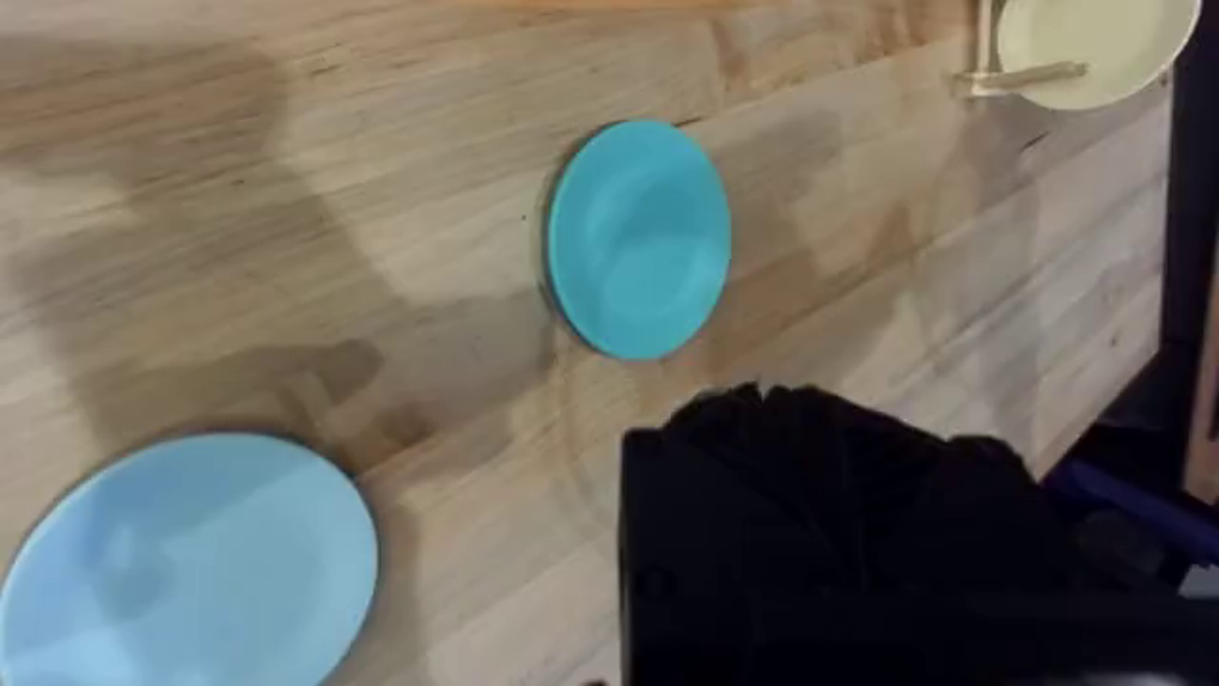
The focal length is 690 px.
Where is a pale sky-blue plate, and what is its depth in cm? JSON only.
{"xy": [191, 566], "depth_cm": 24.0}
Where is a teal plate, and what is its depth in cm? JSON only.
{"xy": [639, 239], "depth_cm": 34.2}
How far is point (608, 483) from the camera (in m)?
0.357
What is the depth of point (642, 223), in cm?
34.1
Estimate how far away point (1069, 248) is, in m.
0.666
